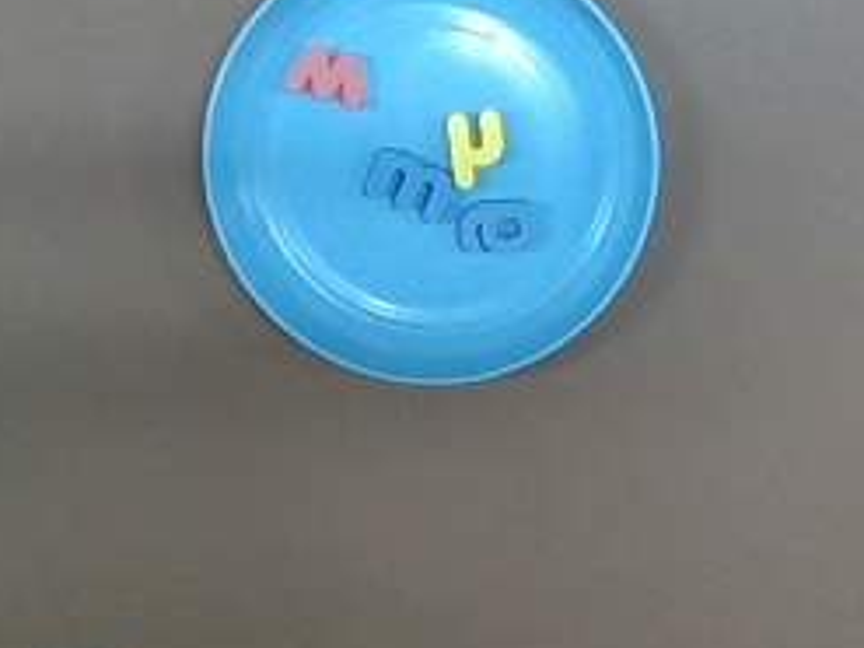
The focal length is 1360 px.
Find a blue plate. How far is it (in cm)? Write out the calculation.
Location: (428, 155)
Endpoints: (201, 159), (659, 159)
Size in the image = 659 - 201 = 458 px
Physical size ~ 19.9 cm
Distance = focal length * physical size / size in the image = 1360 * 19.9 / 458 = 59.1 cm
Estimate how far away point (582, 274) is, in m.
0.606
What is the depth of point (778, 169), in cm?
61.7
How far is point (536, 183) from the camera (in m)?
0.609
